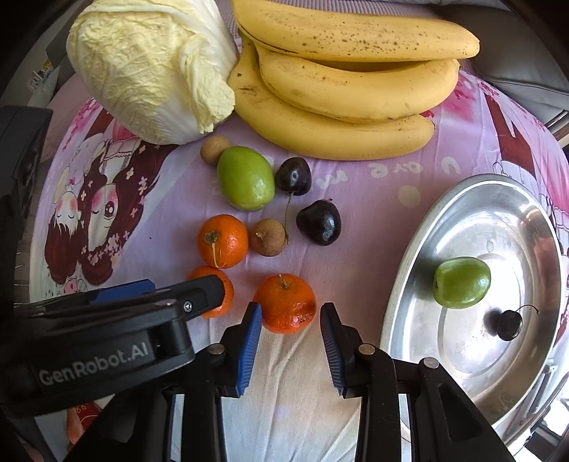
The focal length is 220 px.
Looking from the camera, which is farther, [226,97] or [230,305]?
[230,305]

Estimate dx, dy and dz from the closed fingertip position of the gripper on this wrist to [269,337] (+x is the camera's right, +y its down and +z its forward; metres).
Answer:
(-0.015, 0.029, 0.025)

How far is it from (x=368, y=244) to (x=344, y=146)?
7.4 centimetres

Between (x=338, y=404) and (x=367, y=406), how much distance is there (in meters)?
0.117

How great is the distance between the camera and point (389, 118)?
11.5 centimetres

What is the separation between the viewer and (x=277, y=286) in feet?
0.415

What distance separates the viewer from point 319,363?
146 millimetres

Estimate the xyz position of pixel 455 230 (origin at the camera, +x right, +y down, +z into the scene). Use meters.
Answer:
(0.133, -0.016, 0.136)

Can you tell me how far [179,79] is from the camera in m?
0.084

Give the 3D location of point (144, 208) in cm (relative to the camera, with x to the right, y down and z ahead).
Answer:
(-14.3, -4.1, 18.1)

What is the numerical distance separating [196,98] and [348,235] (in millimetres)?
132

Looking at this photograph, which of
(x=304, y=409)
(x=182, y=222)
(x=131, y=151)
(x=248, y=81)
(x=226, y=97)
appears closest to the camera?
(x=226, y=97)

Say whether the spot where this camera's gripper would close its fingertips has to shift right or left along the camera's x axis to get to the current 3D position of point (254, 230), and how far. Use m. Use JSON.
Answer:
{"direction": "left", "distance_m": 0.024}

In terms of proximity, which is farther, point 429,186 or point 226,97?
point 429,186

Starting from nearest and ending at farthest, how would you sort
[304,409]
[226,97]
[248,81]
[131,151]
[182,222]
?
1. [226,97]
2. [248,81]
3. [304,409]
4. [182,222]
5. [131,151]

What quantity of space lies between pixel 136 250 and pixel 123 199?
68mm

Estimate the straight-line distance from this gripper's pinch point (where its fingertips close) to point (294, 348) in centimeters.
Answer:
4.2

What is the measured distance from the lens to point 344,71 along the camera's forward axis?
102 millimetres

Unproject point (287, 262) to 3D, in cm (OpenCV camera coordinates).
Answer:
(0.0, 0.9, 15.8)

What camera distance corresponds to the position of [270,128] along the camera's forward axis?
141mm

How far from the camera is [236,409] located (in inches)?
5.88

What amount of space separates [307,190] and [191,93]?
0.343ft

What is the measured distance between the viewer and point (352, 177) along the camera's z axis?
6.22 inches

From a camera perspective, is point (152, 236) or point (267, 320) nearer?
point (267, 320)

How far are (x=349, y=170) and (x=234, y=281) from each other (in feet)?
0.410

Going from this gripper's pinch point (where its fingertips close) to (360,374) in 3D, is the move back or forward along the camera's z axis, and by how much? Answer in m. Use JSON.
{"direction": "back", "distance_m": 0.061}

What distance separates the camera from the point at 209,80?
0.269 feet
